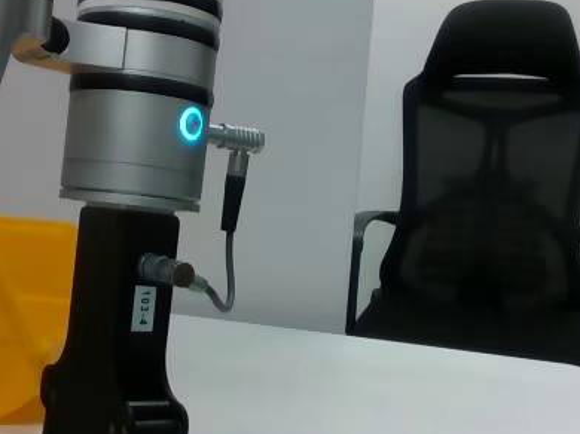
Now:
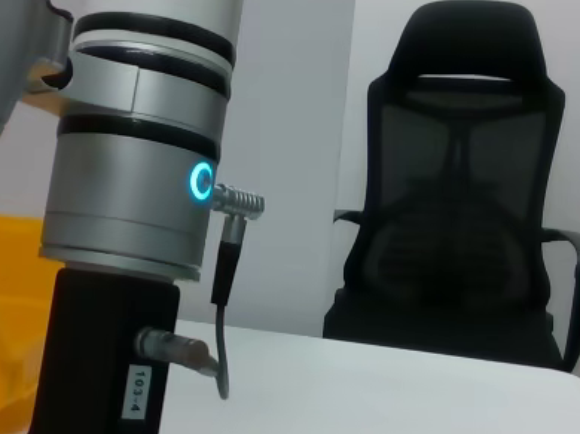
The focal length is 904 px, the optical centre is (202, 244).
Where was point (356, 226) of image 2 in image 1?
[391, 227]
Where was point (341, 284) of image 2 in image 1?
[377, 285]
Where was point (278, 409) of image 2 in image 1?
[295, 401]
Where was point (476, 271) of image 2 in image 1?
[514, 270]
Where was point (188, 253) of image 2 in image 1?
moved
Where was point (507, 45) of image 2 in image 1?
[545, 43]
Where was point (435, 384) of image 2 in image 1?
[450, 378]
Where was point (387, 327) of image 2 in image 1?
[423, 327]
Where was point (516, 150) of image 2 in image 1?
[554, 149]
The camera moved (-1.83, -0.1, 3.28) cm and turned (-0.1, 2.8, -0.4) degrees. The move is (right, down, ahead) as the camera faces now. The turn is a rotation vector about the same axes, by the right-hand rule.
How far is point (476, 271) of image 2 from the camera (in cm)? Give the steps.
Match in image 1: (514, 270)
Lens distortion: small
Corrected for the turn = (514, 270) rotated by (0.1, -2.8, 0.4) degrees = (465, 270)
Disparity in x = 465 - 476 = -11 px
Pixels from centre = 465 - 202 = 263 px
Depth = (focal length * move right - pixels from centre * move ahead) / disparity = (904 * (-1.83) - 263 * 3.28) / (-11) = (-1654.32 - 862.64) / (-11) = -2516.96 / (-11) = 228.8 cm
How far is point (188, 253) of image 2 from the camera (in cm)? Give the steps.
Match in image 1: it moved, so can't triangulate
Depth: about 30.1 cm
